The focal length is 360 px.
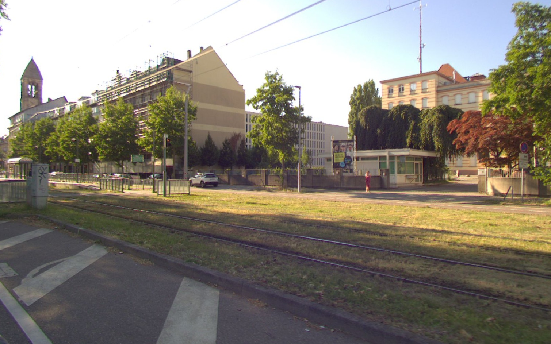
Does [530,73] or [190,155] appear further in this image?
[190,155]

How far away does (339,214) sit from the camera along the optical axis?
12.8m

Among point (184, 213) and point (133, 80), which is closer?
point (184, 213)

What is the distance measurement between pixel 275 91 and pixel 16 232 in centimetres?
2455

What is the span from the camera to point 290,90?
100ft

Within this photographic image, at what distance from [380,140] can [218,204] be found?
24502 millimetres

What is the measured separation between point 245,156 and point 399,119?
2978 cm

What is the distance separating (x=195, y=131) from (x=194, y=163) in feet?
19.7

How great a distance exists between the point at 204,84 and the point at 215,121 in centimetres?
593

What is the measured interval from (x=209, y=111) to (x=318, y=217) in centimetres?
4916

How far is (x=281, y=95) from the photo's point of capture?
2953cm

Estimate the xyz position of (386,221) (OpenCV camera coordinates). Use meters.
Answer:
(3.41, 1.49, 11.19)

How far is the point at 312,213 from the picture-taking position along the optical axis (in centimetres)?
1329

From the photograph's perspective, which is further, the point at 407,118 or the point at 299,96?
the point at 407,118

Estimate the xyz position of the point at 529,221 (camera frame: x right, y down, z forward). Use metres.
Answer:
(7.77, 1.46, 11.05)

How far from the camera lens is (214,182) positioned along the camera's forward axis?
39.3 m

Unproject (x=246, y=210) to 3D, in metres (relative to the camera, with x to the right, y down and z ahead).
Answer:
(-1.09, 1.41, 13.87)

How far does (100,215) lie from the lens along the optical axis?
1203 cm

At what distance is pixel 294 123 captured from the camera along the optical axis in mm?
29923

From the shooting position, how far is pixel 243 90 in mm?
63499

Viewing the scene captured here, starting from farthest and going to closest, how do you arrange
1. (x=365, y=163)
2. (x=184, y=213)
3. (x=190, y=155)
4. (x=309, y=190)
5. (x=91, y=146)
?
(x=91, y=146), (x=190, y=155), (x=365, y=163), (x=309, y=190), (x=184, y=213)

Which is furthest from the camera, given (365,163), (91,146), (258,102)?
(91,146)

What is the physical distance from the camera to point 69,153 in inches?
2602
